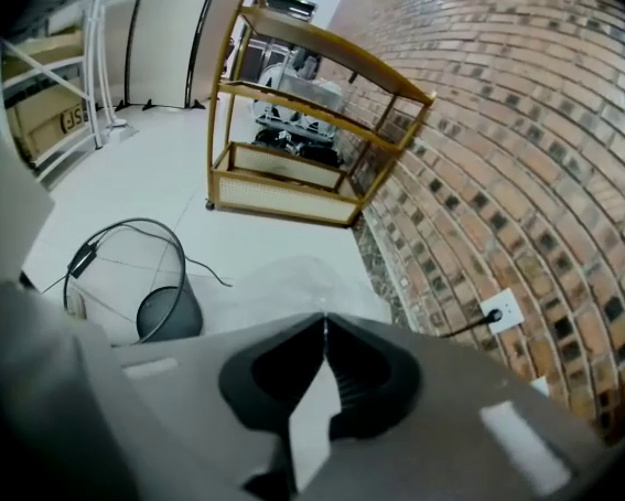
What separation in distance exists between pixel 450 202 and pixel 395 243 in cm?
25.6

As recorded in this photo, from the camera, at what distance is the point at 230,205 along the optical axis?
618mm

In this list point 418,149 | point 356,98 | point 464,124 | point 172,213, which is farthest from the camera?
point 356,98

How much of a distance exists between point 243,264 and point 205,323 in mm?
220

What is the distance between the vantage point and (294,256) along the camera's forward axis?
646 millimetres

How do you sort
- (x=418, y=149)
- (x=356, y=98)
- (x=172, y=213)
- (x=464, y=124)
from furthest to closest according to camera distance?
(x=356, y=98) → (x=172, y=213) → (x=418, y=149) → (x=464, y=124)

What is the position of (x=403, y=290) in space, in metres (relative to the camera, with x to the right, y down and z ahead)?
(0.328, 0.151, 0.550)

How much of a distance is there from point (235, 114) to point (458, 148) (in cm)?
205.0

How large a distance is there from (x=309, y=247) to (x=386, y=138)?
25.14 inches

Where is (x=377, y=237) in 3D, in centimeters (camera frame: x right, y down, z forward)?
(28.3, -5.3, 69.0)

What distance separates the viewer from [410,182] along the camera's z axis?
53.5 cm

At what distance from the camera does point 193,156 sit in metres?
0.783

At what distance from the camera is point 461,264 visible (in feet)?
1.192

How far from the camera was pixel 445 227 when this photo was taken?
16.18 inches

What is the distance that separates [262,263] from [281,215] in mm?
264

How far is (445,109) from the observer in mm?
354

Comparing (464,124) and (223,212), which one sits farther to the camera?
(223,212)

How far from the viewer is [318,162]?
805 millimetres

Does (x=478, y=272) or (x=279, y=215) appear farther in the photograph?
(x=279, y=215)

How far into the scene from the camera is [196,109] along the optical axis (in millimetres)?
1217

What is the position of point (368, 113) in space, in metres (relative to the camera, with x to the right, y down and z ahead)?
(0.328, -0.820, 0.775)

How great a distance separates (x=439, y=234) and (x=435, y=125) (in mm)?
398

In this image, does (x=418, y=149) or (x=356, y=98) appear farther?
(x=356, y=98)
